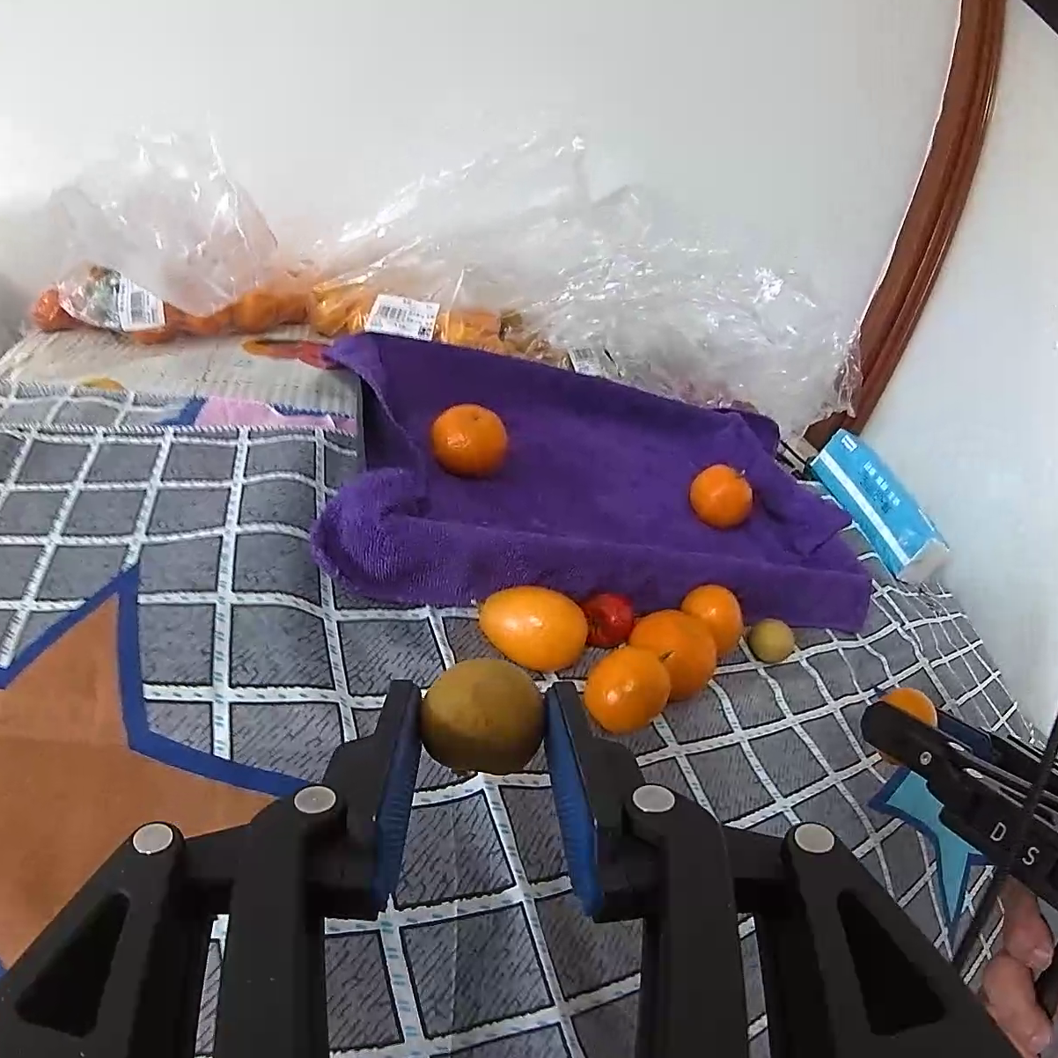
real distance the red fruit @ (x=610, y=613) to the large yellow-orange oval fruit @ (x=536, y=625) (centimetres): 4
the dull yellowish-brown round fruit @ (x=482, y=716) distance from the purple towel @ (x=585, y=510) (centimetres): 21
